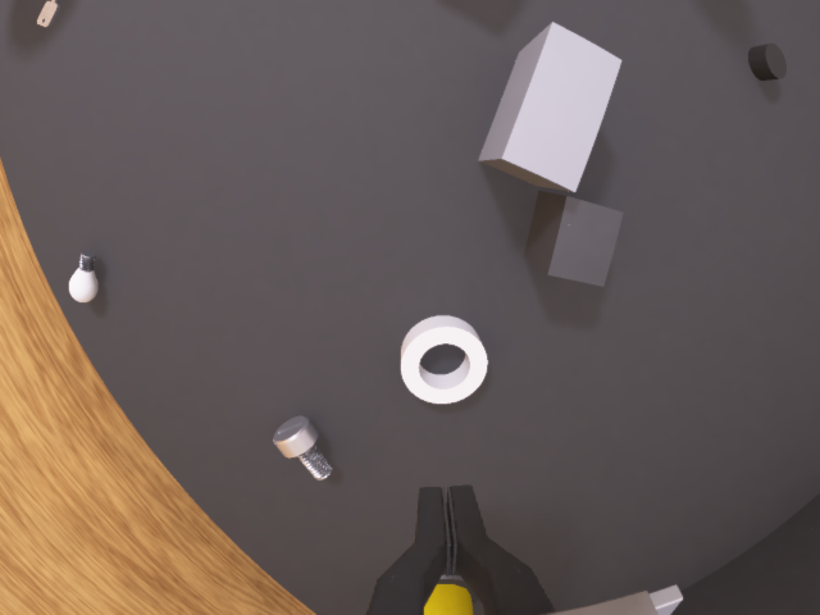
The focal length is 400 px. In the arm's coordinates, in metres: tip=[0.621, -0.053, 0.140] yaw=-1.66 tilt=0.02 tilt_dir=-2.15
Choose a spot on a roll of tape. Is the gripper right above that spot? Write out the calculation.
Roll of tape: pixel (445, 382)
Going straight down, the gripper lands at: (424, 349)
Error right in the image ≈ 0.013 m
Error up in the image ≈ -0.020 m
Image right, in the arm's axes = (cos(yaw), sin(yaw)) = (cos(-1.66), sin(-1.66)) = (-0.089, -0.996)
Image up, in the arm's axes = (-sin(yaw), cos(yaw)) = (0.996, -0.089)
Move = error right × image right + error up × image up = 0.013 × (-0.089, -0.996) + (-0.020) × (0.996, -0.089) = (-0.021, -0.011) m
New position = tip + move = (0.621, -0.053) + (-0.021, -0.011) = (0.600, -0.064) m
Distance to move = √((-0.021)² + (-0.011)²) = 0.024 m
Lined up (within 0.02 m)? 0.024 ≥ 0.02, so no
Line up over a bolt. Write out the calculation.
Bolt: pixel (300, 443)
Going straight down, the gripper lands at: (424, 349)
Error right in the image ≈ -0.085 m
Error up in the image ≈ -0.054 m
Image right, in the arm's axes = (cos(yaw), sin(yaw)) = (cos(-1.66), sin(-1.66)) = (-0.089, -0.996)
Image up, in the arm's axes = (-sin(yaw), cos(yaw)) = (0.996, -0.089)
Move = error right × image right + error up × image up = -0.085 × (-0.089, -0.996) + (-0.054) × (0.996, -0.089) = (-0.046, 0.089) m
New position = tip + move = (0.621, -0.053) + (-0.046, 0.089) = (0.575, 0.036) m
Distance to move = √((-0.046)² + 0.089²) = 0.100 m
Already lined up (within 0.02 m)? 0.100 ≥ 0.02, so no
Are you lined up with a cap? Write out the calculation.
Cap: pixel (768, 62)
Going straight down, the gripper lands at: (424, 349)
Error right in the image ≈ 0.262 m
Error up in the image ≈ 0.216 m
Image right, in the arm's axes = (cos(yaw), sin(yaw)) = (cos(-1.66), sin(-1.66)) = (-0.089, -0.996)
Image up, in the arm's axes = (-sin(yaw), cos(yaw)) = (0.996, -0.089)
Move = error right × image right + error up × image up = 0.262 × (-0.089, -0.996) + 0.216 × (0.996, -0.089) = (0.192, -0.280) m
New position = tip + move = (0.621, -0.053) + (0.192, -0.280) = (0.813, -0.333) m
Distance to move = √(0.192² + (-0.280)²) = 0.340 m
Lined up (within 0.02 m)? 0.340 ≥ 0.02, so no
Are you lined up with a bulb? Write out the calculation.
Bulb: pixel (85, 279)
Going straight down, the gripper lands at: (424, 349)
Error right in the image ≈ -0.237 m
Error up in the image ≈ 0.066 m
Image right, in the arm's axes = (cos(yaw), sin(yaw)) = (cos(-1.66), sin(-1.66)) = (-0.089, -0.996)
Image up, in the arm's axes = (-sin(yaw), cos(yaw)) = (0.996, -0.089)
Move = error right × image right + error up × image up = -0.237 × (-0.089, -0.996) + 0.066 × (0.996, -0.089) = (0.087, 0.230) m
New position = tip + move = (0.621, -0.053) + (0.087, 0.230) = (0.708, 0.177) m
Distance to move = √(0.087² + 0.230²) = 0.246 m
Lined up (within 0.02 m)? 0.246 ≥ 0.02, so no
